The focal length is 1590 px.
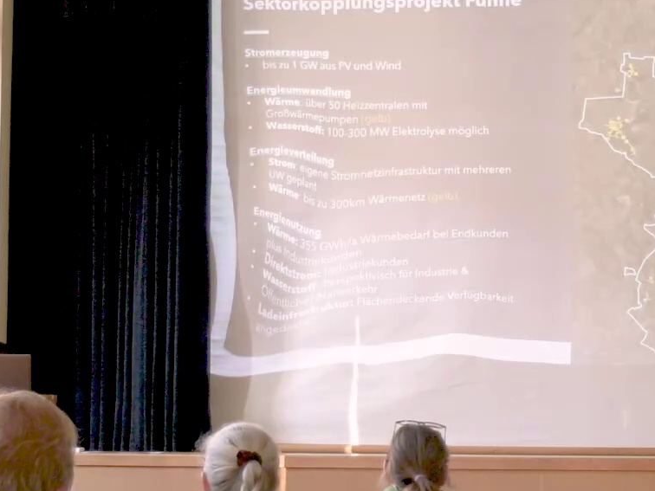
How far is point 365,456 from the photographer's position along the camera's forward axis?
6919 mm

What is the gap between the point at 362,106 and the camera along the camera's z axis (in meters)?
7.23

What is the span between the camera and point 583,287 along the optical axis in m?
6.94

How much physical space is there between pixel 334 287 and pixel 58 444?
4.81m

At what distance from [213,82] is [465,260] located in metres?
1.44

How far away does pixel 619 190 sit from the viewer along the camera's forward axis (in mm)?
6936

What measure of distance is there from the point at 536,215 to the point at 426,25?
1.00m

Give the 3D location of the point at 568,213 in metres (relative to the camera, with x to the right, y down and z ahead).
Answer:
(1.06, -0.14, 6.98)

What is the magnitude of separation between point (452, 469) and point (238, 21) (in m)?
2.28

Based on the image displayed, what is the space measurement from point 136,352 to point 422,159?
1.56 meters

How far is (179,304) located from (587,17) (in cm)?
223

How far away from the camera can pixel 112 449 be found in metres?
7.33

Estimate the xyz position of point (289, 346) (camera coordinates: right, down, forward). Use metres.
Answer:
(-0.17, 0.46, 7.29)

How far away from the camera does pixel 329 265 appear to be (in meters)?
7.23

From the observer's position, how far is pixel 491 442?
700cm

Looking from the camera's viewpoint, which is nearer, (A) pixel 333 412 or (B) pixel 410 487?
(B) pixel 410 487

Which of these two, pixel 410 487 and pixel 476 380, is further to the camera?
pixel 476 380

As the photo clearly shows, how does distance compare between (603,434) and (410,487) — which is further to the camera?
(603,434)

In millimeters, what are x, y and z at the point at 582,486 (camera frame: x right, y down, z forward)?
(1079, 1019, 6685)

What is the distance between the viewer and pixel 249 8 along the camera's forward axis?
7.41m

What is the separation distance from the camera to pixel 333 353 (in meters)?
7.22
